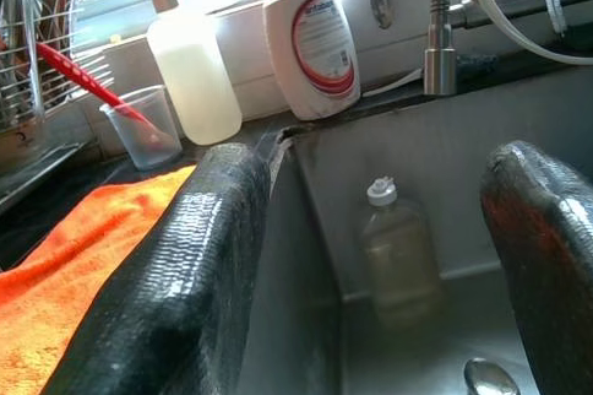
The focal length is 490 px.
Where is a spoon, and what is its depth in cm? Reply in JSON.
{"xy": [496, 390], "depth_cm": 42.2}
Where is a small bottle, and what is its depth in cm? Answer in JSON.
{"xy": [400, 252], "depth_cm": 49.8}
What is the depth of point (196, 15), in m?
0.517
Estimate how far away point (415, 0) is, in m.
0.531
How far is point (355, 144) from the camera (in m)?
0.524
